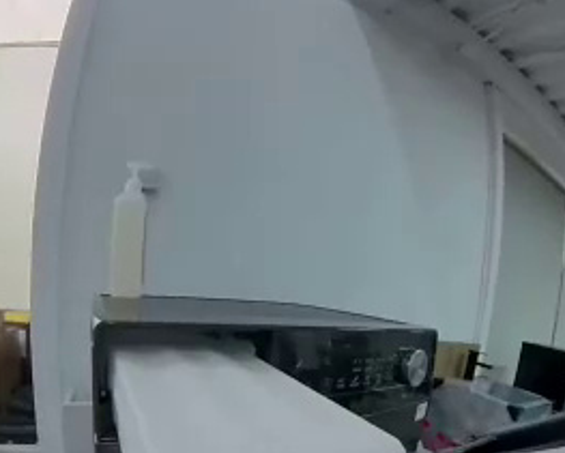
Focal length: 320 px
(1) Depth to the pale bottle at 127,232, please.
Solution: 0.65 meters
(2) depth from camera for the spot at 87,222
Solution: 0.99 meters
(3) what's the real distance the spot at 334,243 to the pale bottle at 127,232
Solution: 0.92 meters
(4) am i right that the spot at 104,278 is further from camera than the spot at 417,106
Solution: no
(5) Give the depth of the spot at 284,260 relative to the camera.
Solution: 1.28 meters
